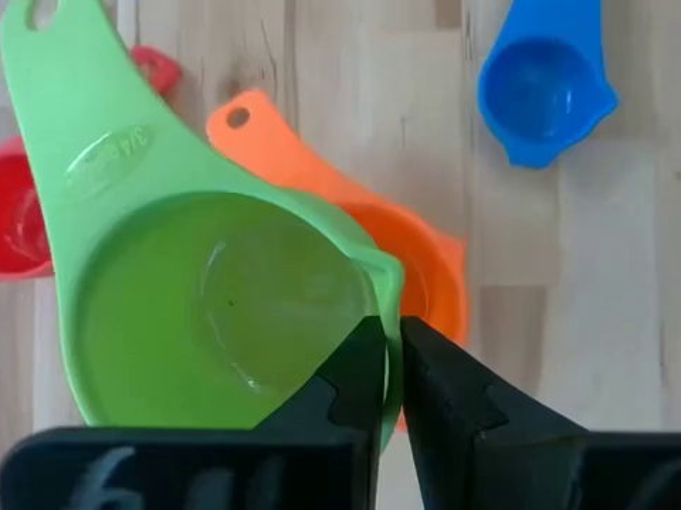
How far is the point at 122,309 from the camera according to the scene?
11.6cm

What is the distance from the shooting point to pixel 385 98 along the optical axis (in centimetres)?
22.6

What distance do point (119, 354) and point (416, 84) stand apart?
18.0 centimetres

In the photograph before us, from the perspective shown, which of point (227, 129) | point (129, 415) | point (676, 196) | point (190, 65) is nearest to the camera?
point (129, 415)

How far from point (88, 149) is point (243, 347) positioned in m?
0.064

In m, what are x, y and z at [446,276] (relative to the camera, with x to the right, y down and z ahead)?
(0.039, 0.008, 0.168)

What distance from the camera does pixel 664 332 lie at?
8.23 inches

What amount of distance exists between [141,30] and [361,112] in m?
0.123

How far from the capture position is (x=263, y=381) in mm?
129

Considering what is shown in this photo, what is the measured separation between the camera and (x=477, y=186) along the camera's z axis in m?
0.220

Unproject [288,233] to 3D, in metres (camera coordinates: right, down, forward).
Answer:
(-0.014, -0.006, 0.128)

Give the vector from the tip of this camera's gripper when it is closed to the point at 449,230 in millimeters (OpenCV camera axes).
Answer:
(39, -32, 111)

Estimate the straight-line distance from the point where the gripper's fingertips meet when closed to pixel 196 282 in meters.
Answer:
0.058

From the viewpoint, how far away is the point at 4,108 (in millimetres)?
246

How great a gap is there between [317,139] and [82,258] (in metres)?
0.143

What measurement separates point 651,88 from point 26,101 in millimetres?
250

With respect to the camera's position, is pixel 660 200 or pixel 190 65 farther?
pixel 190 65

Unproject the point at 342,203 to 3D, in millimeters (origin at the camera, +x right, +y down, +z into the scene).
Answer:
(1, -19, 172)

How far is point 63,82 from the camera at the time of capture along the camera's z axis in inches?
4.53

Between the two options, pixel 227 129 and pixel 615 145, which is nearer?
pixel 227 129

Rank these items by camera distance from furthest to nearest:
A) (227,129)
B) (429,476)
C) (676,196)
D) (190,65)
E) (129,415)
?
(190,65) > (676,196) > (227,129) > (129,415) > (429,476)

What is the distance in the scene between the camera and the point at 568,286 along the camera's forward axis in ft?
0.703

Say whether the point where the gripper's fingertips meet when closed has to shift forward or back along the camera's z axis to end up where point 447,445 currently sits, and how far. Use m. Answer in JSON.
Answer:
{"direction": "back", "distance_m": 0.041}

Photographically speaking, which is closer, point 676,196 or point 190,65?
point 676,196

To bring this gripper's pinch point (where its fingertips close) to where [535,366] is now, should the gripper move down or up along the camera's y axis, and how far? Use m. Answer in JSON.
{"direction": "down", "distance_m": 0.033}

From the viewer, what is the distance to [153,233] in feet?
0.380

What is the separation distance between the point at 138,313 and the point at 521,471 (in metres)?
0.101
